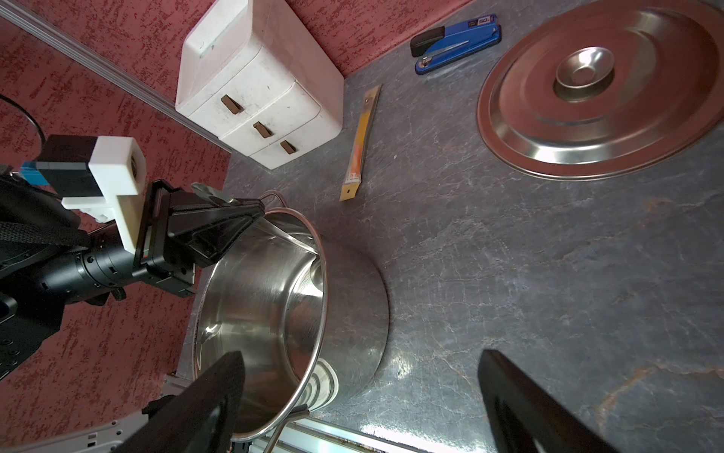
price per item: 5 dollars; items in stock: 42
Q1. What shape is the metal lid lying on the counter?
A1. The lid is round.

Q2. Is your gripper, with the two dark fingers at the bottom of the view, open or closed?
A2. It is open.

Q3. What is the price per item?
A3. 5 dollars

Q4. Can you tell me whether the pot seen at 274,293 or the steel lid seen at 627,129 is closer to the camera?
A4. The steel lid.

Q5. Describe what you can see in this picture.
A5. A shiny steel pot gripped at its rim by another robot arm stands on a grey marbled surface, with a lid, a blue stapler, a yellow-orange stick and a small white drawer unit nearby.

